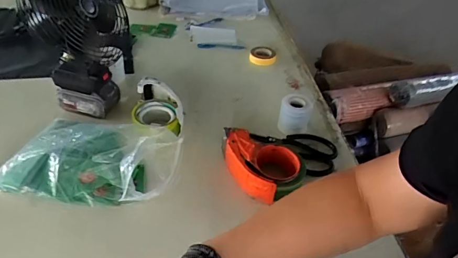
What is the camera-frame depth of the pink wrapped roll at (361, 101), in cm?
109.2
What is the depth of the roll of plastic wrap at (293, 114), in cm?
77.6
